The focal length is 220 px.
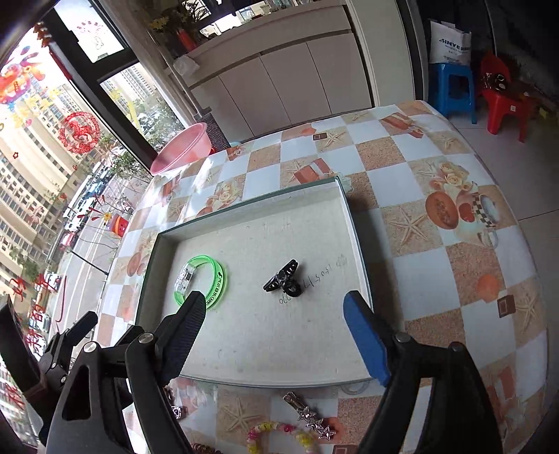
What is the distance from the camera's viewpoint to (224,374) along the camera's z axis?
193mm

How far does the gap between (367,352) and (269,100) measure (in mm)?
1460

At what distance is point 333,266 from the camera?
21.4cm

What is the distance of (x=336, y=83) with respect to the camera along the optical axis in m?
1.036

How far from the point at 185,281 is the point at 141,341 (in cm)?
22.2

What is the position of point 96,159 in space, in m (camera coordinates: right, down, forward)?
(-0.932, -0.418, 0.786)

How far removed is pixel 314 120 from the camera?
1301 mm

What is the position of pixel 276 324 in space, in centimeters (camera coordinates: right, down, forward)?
(0.3, 8.6, 20.3)

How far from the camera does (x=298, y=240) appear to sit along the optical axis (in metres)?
0.247

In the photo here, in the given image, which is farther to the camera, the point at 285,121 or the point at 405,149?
the point at 285,121

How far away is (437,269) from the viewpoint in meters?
0.165

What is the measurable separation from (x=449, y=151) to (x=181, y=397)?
49.5 cm

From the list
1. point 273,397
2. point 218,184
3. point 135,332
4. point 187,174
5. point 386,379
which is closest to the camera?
point 386,379

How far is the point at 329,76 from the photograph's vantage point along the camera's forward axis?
0.999 meters

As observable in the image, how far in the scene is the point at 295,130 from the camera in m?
0.389

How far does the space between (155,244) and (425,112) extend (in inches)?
21.35

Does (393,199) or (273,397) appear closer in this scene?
(273,397)
